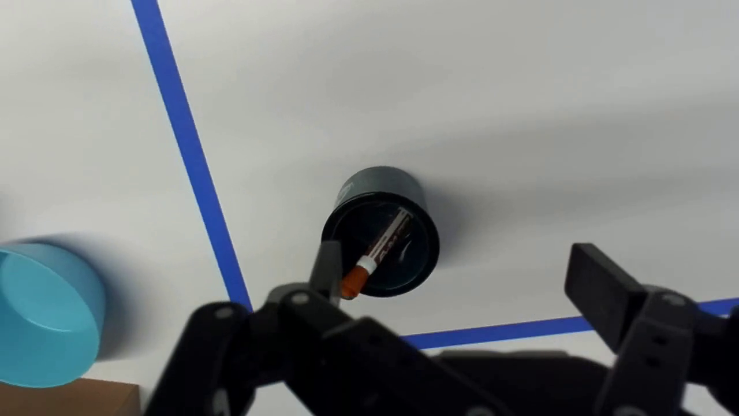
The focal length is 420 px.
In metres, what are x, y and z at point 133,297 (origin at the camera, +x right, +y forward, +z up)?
(-0.286, 0.506, -0.105)

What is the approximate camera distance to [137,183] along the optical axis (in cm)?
45.2

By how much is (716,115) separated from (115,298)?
67.3 cm

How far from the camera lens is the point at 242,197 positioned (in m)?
0.455

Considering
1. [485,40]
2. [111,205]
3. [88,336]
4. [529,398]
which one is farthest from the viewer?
[88,336]

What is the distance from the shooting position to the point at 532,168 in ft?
1.413

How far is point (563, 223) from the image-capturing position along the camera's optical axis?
0.453 m

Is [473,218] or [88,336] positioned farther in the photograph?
[88,336]

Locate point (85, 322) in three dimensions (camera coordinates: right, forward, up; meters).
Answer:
(-0.341, 0.504, -0.134)

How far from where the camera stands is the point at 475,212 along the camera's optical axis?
45.1cm

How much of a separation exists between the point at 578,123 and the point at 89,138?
1.611ft

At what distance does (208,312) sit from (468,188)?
1.202 ft

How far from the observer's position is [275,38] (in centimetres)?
39.1

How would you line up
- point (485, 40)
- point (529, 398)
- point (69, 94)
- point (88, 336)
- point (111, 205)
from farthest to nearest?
point (88, 336) > point (111, 205) > point (69, 94) > point (485, 40) > point (529, 398)

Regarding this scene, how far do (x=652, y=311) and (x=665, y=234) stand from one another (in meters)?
0.422

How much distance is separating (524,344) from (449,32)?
0.366 metres

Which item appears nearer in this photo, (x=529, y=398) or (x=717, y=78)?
(x=529, y=398)

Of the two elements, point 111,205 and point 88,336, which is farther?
point 88,336

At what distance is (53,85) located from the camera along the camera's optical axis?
0.415 metres

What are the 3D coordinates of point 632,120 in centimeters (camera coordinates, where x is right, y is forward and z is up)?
(25.0, 40.9, 8.6)

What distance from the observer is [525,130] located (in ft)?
1.365

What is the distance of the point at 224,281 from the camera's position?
1.622 ft

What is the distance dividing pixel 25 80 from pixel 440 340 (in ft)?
1.694
